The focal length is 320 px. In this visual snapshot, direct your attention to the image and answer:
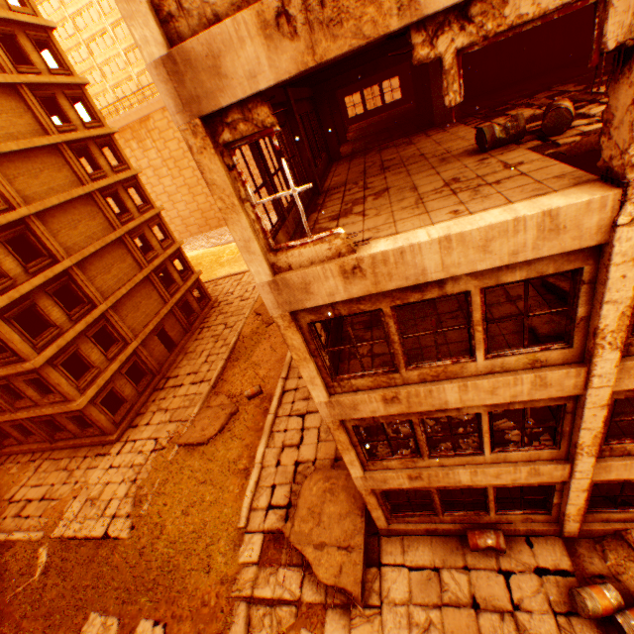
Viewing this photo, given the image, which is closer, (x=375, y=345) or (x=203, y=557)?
(x=375, y=345)

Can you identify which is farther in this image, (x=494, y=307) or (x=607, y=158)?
(x=494, y=307)

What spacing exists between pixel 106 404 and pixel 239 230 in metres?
23.1

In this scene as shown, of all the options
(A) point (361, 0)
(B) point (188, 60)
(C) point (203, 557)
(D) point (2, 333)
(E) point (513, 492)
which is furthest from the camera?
(D) point (2, 333)

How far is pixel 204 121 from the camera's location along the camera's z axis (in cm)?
404

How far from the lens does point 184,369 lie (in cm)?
2300

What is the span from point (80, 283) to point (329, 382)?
751 inches

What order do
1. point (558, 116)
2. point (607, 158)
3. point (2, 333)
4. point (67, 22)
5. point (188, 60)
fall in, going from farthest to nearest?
1. point (67, 22)
2. point (2, 333)
3. point (558, 116)
4. point (607, 158)
5. point (188, 60)

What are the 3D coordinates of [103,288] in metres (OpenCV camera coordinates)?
(-13.69, -1.81, 20.33)

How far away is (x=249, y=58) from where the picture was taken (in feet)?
11.6

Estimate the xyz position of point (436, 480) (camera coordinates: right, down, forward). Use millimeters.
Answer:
(3007, 4129, 7984)

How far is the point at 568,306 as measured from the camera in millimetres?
4992

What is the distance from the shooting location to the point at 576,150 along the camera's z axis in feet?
20.8

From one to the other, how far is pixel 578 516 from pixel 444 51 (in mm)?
10500

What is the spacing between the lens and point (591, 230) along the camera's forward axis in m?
4.11

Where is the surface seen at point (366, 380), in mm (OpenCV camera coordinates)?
(990, 1290, 6402)

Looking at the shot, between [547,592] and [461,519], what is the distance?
89.0 inches

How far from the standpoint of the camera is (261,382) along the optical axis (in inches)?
732

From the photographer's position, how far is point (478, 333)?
540 cm

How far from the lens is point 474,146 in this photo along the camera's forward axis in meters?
7.93

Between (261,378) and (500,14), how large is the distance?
17.1 m

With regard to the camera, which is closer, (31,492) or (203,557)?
(203,557)

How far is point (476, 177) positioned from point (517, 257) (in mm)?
2394
